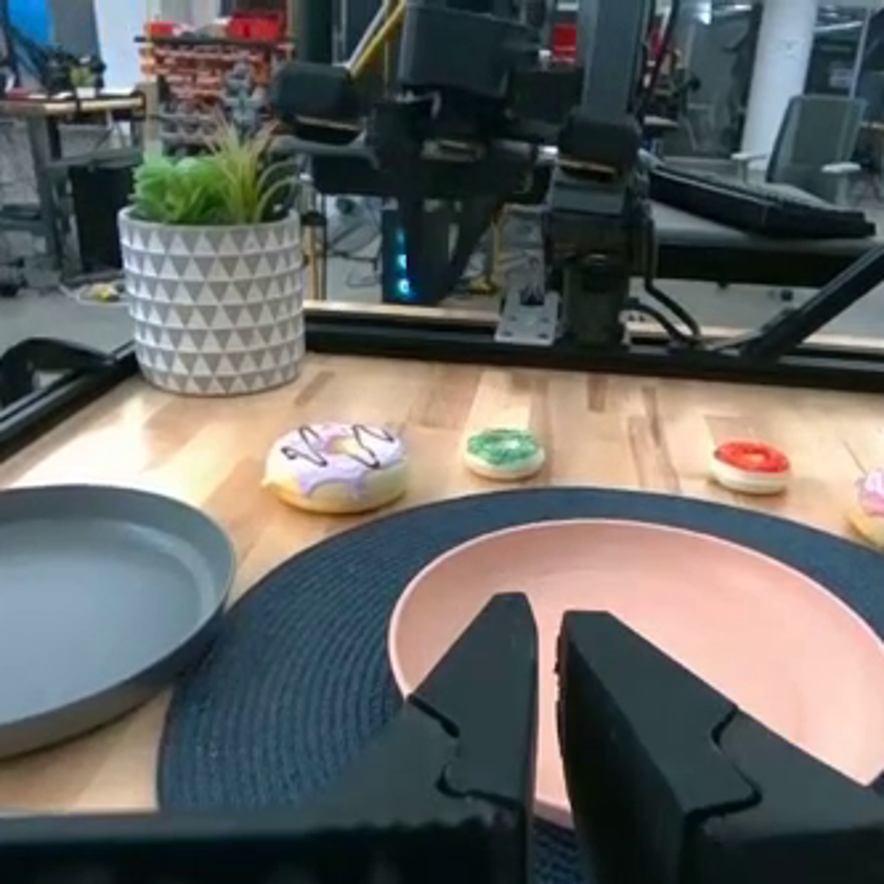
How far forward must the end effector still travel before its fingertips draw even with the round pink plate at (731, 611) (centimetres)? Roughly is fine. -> 26 centimetres
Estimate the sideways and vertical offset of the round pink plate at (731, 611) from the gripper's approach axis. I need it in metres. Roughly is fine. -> Right by 0.11 metres and down by 0.13 metres
